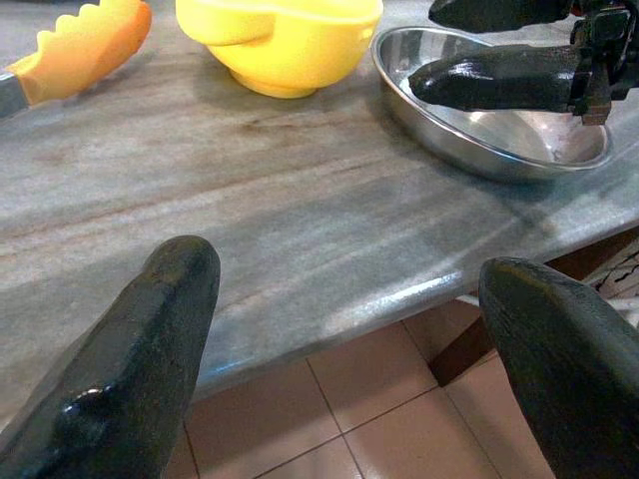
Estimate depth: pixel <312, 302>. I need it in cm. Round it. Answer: 15 cm
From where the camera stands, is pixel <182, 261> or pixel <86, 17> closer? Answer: pixel <182, 261>
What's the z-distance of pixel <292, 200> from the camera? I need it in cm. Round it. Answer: 18 cm
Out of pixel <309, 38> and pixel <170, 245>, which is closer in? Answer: pixel <170, 245>
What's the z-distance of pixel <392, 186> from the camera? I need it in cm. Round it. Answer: 21 cm
